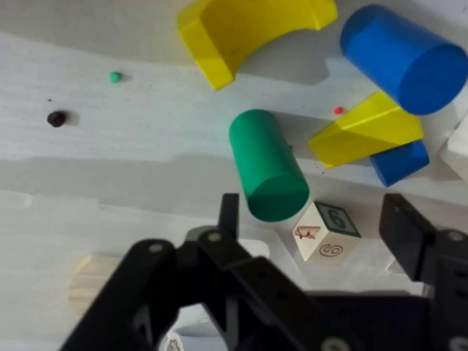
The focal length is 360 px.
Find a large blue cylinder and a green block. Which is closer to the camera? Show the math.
Large blue cylinder: pixel (404, 59), depth ≈ 13.6 cm
Green block: pixel (270, 165), depth ≈ 15.6 cm
Compare the depths: 13.6 < 15.6
Closer to the camera: large blue cylinder
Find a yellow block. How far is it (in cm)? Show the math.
Pixel: (366, 129)
Edge pixels: (355, 106), (371, 154)
Span in the image = √((371 - 355)² + (154 - 106)²) = 51 px
Real span ≈ 3.1 cm
Depth = focal length × real span / span in the image = 360 × 3.1 / 51 = 21.9 cm
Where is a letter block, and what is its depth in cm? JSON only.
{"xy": [326, 234], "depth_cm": 22.6}
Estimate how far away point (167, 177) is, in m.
0.21
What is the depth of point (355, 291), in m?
0.33
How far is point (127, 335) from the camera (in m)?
0.08
